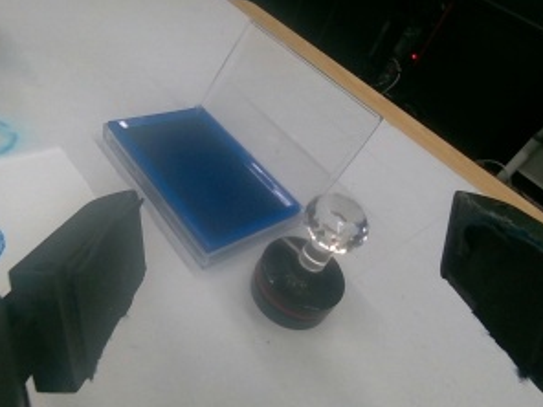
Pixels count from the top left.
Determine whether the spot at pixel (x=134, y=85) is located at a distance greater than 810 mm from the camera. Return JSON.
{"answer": false}
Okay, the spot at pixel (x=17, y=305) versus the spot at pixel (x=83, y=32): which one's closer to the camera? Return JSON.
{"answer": "spot at pixel (x=17, y=305)"}
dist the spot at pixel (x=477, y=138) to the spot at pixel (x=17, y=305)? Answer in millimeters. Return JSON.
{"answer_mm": 1956}
